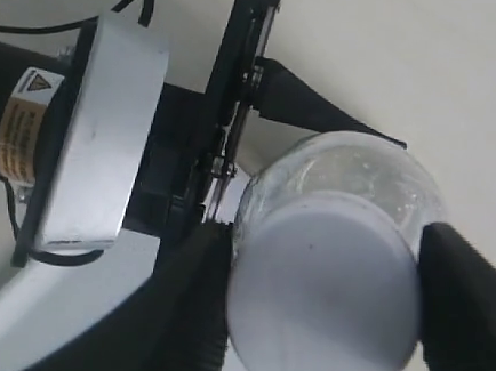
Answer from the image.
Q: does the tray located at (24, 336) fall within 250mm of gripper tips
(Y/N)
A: N
